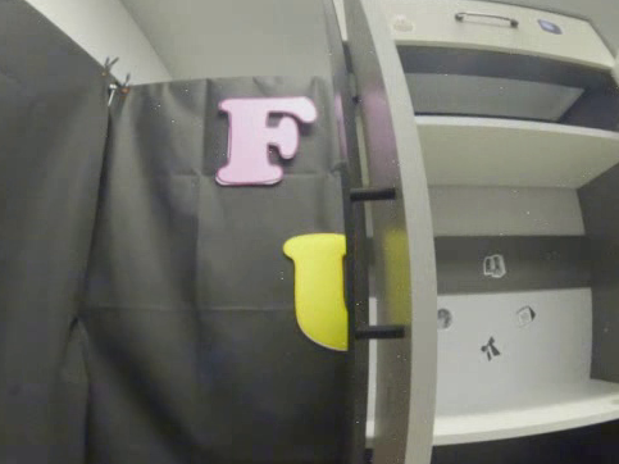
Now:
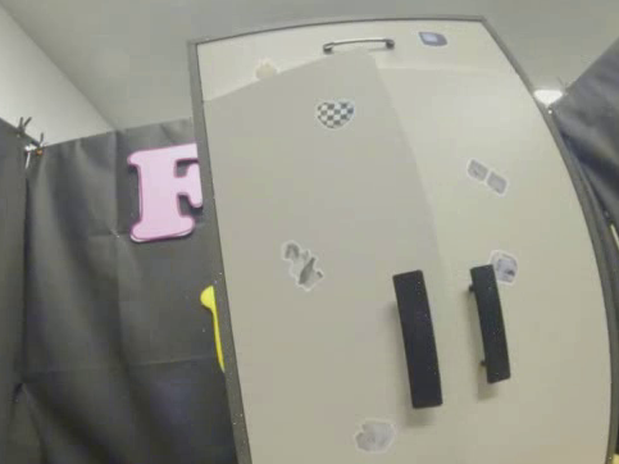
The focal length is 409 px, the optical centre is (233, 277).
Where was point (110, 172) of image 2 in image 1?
[199, 115]
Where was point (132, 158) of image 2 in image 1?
[223, 104]
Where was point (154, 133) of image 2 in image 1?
[245, 85]
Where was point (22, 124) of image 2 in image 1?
[108, 63]
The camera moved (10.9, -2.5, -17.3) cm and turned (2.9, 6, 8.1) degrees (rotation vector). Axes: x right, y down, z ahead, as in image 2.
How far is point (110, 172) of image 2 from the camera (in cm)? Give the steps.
Match in image 1: (199, 115)
Lens distortion: too large to triangulate
Estimated depth ≈ 124.9 cm
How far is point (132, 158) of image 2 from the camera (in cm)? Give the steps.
Match in image 1: (223, 104)
Lens distortion: too large to triangulate
Estimated depth ≈ 126.4 cm
